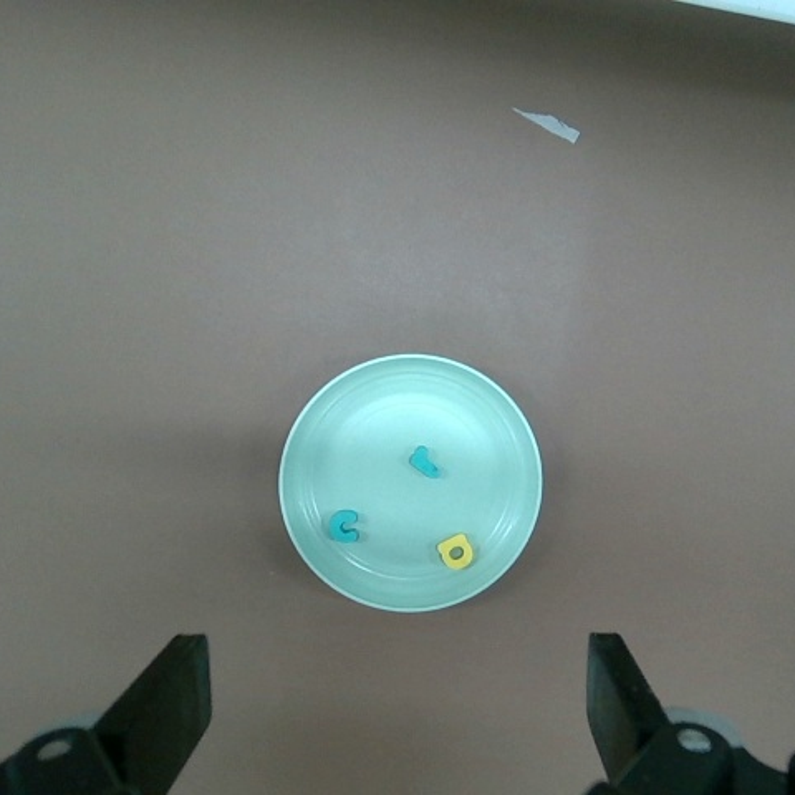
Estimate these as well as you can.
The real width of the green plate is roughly one hundred ninety-seven millimetres.
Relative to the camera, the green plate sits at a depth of five hundred two millimetres.
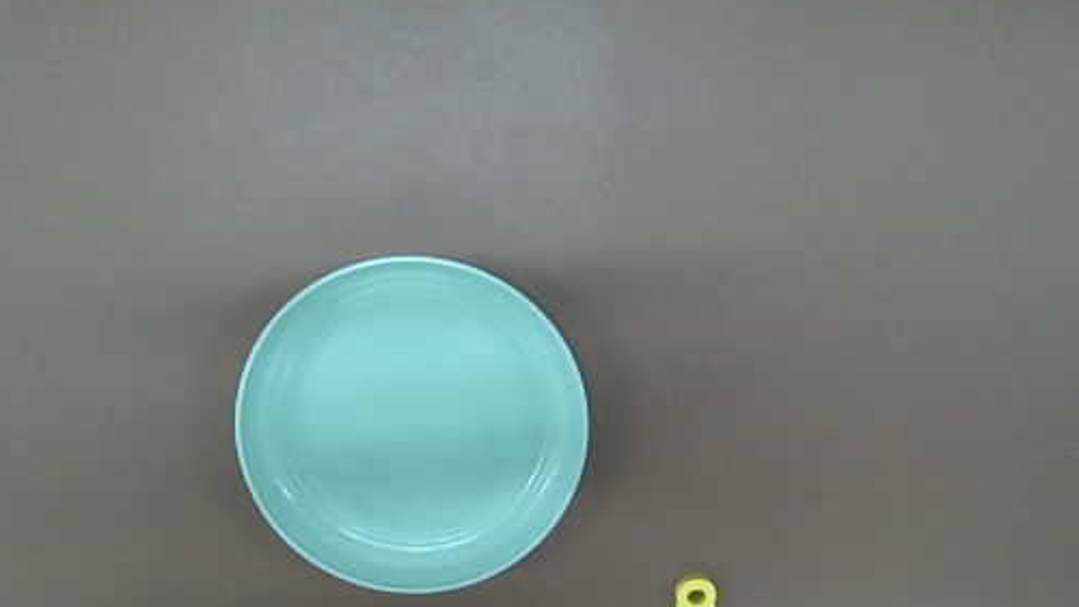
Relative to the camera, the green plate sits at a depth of four hundred ninety-one millimetres.
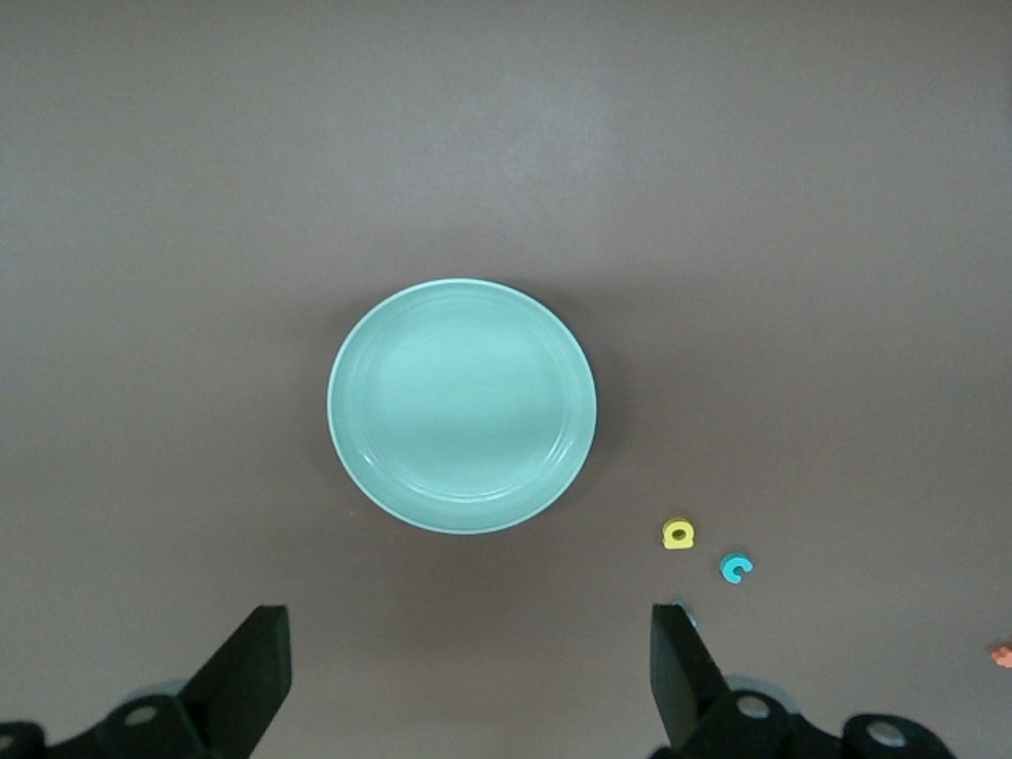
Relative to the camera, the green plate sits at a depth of four hundred seventy-five millimetres.
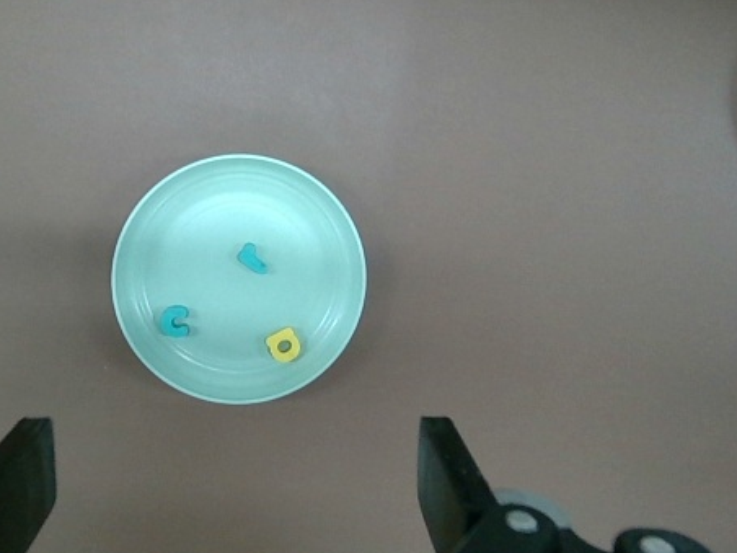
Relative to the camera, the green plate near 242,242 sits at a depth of five hundred thirteen millimetres.
